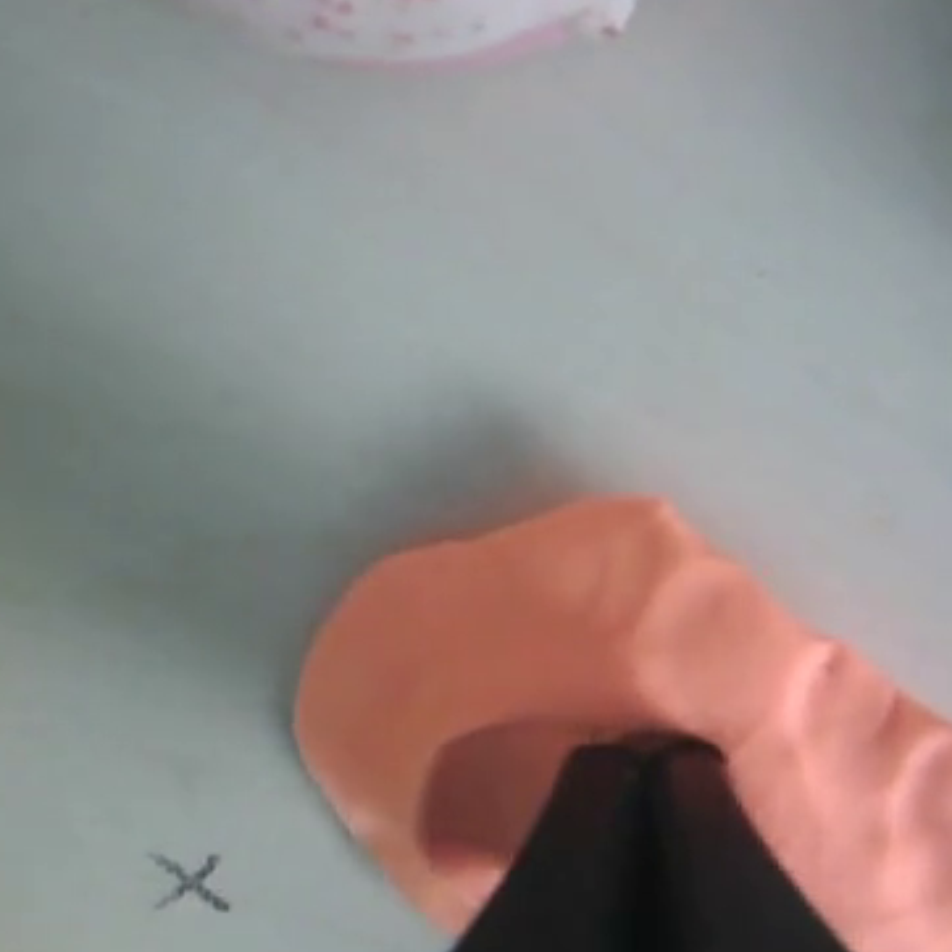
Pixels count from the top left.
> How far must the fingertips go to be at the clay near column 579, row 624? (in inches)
0.9
